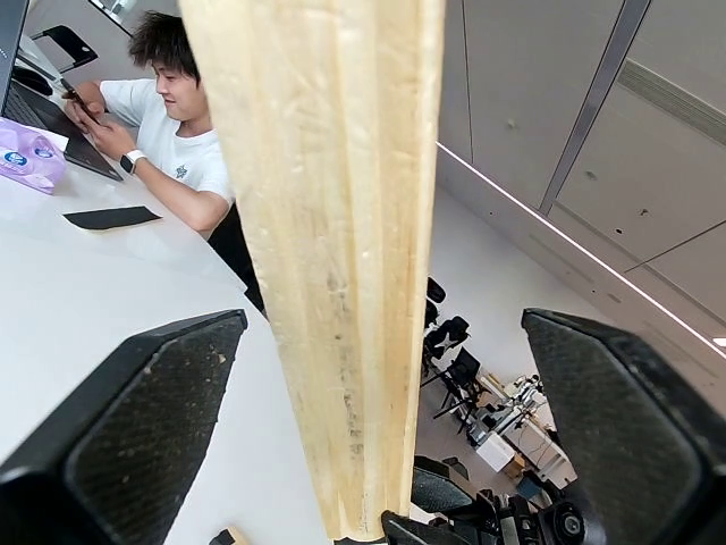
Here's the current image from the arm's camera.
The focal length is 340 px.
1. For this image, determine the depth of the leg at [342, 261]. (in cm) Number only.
8.1
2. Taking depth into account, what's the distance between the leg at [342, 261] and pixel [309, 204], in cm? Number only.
1.5
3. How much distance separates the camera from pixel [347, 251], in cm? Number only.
7.9
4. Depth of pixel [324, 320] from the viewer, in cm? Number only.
9.1
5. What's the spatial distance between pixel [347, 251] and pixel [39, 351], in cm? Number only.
40.9
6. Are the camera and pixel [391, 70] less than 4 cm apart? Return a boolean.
False
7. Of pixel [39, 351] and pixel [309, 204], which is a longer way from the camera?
pixel [39, 351]
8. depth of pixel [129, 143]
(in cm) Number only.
86.2
